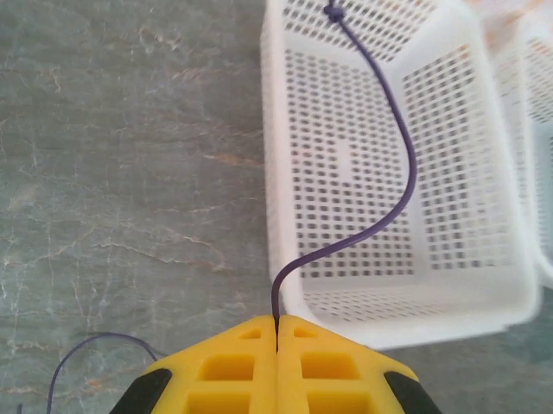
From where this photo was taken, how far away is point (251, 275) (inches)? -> 12.1 inches
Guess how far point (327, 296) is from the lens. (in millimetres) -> 305 millimetres
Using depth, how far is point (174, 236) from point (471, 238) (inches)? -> 11.7 inches
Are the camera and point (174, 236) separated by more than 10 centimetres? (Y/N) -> Y
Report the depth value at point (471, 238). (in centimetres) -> 35.1 centimetres
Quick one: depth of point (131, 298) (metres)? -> 0.261 metres
